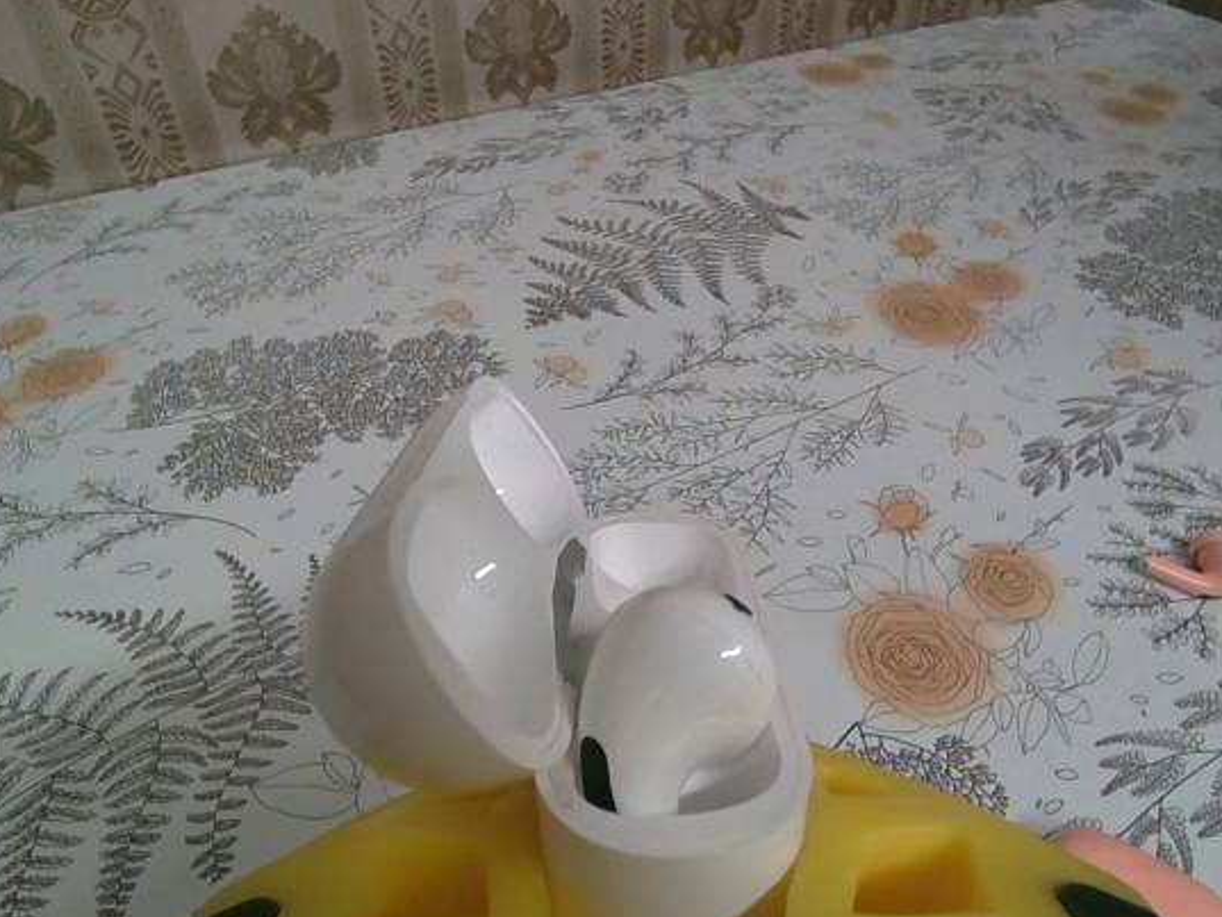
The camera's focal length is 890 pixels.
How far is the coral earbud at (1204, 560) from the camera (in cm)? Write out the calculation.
Physical span ≈ 1.8 cm
Opposite edges: (1204, 535), (1204, 595)
Span in the image = 595 - 535 = 60 px
Distance from the camera = focal length × physical span / span in the image = 890 × 1.8 / 60 = 26.7 cm
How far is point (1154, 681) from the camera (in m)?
0.240
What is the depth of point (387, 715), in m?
0.062
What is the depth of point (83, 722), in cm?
22.3
